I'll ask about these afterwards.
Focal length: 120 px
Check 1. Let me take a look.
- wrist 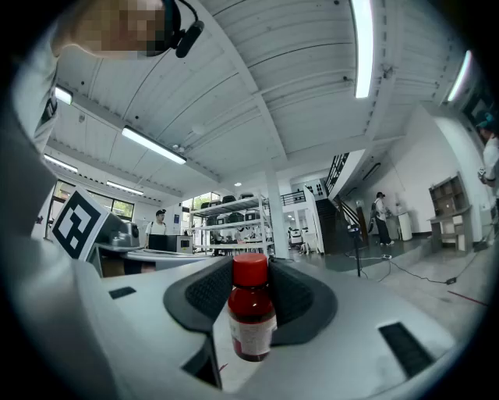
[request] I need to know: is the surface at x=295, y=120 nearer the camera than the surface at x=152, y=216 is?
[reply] Yes.
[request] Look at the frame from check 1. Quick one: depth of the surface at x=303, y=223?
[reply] 7.44 m.
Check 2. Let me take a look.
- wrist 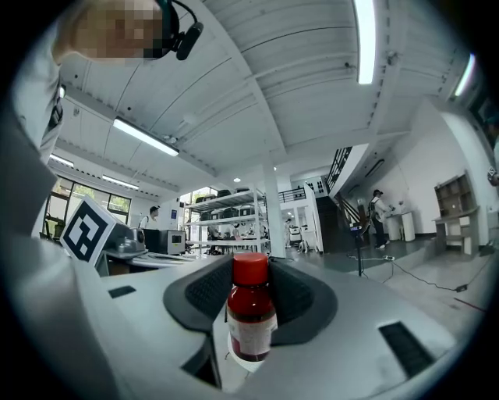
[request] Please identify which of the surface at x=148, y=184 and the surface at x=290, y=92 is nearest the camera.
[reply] The surface at x=290, y=92.
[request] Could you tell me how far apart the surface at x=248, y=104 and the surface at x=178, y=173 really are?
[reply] 2.73 m.
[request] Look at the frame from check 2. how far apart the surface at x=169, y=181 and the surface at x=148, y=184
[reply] 1.05 m.
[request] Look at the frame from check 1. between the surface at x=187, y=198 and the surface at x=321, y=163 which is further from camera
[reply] The surface at x=321, y=163.
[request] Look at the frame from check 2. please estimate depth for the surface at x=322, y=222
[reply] 3.38 m.
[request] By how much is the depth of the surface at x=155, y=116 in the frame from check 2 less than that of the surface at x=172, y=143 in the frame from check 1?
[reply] 0.58 m.
